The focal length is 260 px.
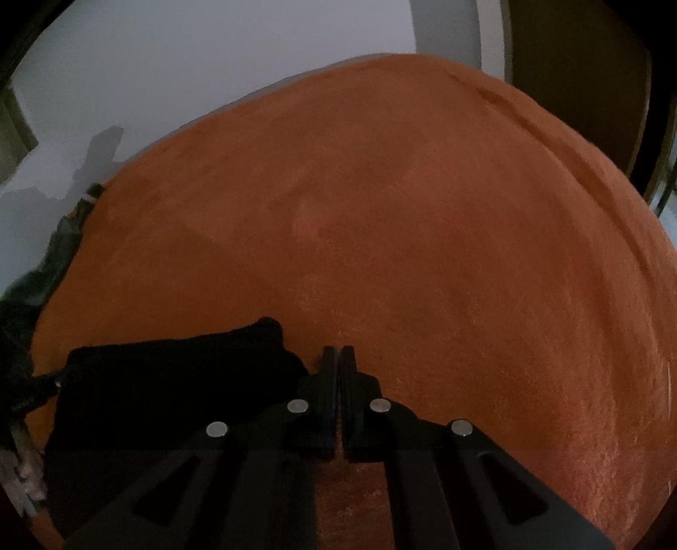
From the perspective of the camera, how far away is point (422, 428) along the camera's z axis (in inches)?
2.67

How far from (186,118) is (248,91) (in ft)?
0.732

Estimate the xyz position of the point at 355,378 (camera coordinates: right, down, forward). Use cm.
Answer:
(0.7, 3.7, 9.8)

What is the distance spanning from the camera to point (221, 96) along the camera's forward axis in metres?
0.590

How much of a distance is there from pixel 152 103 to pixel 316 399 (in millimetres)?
967

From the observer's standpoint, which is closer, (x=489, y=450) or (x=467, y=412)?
(x=489, y=450)

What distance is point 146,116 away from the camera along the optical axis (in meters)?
0.549

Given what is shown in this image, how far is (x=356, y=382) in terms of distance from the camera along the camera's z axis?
0.314 feet

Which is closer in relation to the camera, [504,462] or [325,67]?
[504,462]

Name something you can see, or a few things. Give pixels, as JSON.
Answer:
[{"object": "bedspread", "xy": [424, 232]}]

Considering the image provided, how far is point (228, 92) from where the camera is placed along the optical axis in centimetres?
58.4

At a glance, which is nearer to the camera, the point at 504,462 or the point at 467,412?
the point at 504,462

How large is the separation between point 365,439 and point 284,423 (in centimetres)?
2.6

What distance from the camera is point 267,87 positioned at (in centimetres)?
60.2

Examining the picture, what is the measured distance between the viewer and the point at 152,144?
2.084 feet

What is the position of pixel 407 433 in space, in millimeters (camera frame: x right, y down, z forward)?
(20, 44, 66)

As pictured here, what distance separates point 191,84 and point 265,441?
0.912m

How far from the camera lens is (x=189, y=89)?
53.6cm
